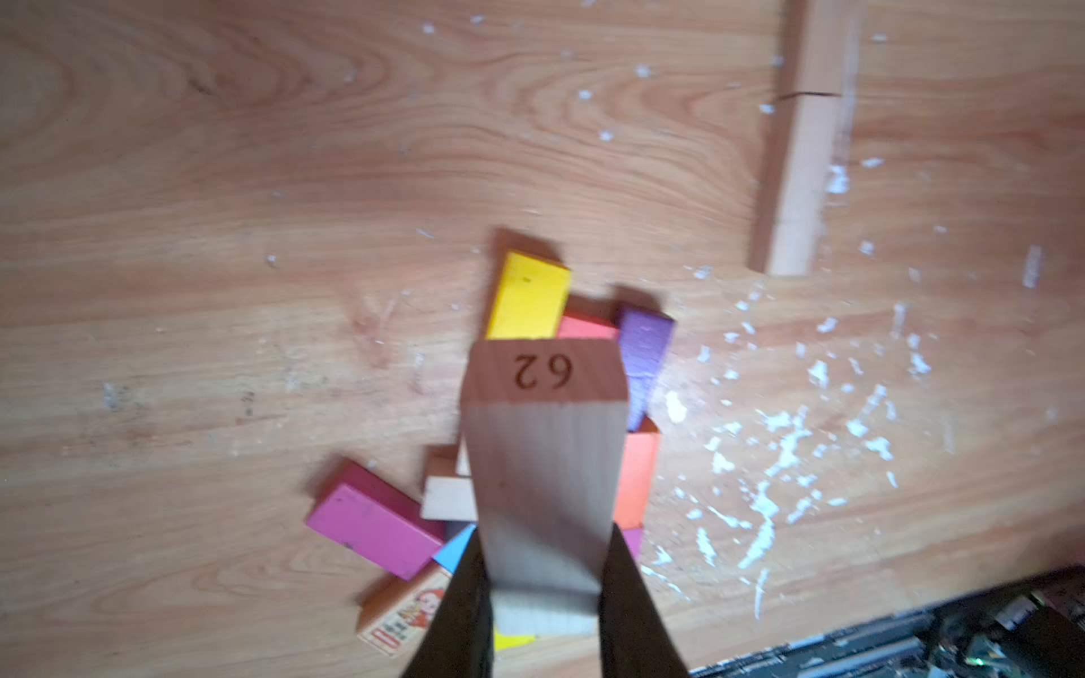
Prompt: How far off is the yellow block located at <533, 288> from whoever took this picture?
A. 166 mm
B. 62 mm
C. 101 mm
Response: A

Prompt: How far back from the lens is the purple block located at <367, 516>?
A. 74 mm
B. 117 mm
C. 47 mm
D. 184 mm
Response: D

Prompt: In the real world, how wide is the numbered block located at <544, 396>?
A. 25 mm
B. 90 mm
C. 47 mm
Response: A

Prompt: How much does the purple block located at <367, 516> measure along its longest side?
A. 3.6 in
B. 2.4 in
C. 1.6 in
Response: B

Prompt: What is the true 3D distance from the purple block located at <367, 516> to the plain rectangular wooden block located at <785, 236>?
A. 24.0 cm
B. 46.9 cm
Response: A

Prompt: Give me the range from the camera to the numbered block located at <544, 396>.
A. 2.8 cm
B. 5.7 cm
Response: B

